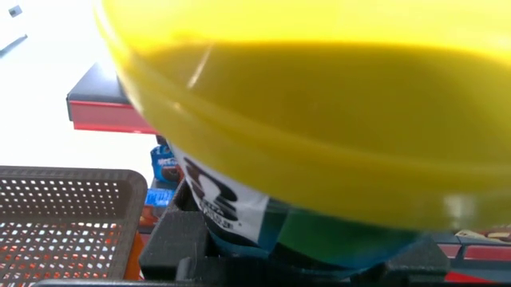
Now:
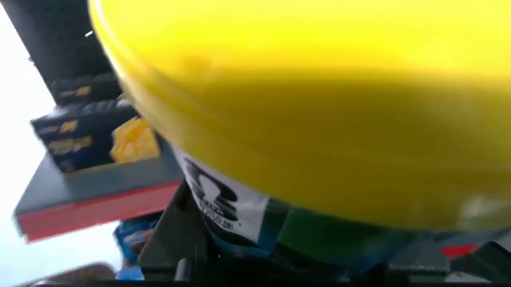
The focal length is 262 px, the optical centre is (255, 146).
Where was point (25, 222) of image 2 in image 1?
[76, 107]
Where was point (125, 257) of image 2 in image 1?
[155, 178]
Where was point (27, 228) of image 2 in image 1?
[76, 114]
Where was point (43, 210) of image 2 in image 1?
[94, 101]
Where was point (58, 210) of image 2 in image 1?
[108, 105]
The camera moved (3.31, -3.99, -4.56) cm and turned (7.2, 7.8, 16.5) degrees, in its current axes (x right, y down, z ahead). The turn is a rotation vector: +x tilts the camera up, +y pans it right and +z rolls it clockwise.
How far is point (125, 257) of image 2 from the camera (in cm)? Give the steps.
Match in image 1: (155, 178)
Lens distortion: small
Without the rotation = (155, 178) rotated by (-7.2, -7.8, -16.5) degrees = (128, 250)
Disparity in y = 250 − 257 = -7 px, too small to triangulate
Estimated depth ≈ 72.6 cm
